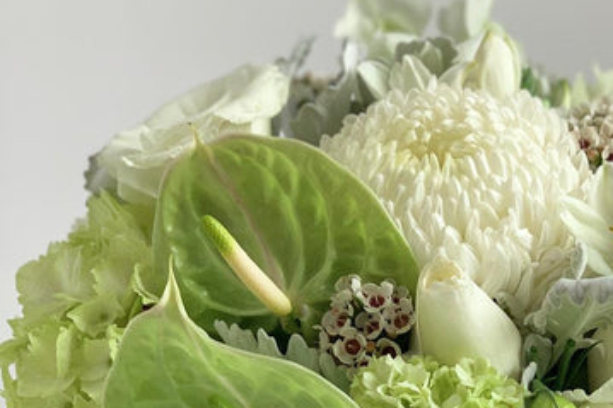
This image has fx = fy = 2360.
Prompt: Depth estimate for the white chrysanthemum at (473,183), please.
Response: Close to 91.9 cm.

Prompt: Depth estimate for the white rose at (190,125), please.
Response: Close to 95.4 cm.

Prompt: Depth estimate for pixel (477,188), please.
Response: Close to 91.7 cm.

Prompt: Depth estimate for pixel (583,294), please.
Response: Close to 87.5 cm.

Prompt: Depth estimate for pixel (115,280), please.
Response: Close to 95.1 cm.

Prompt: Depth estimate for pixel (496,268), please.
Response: Close to 90.6 cm.

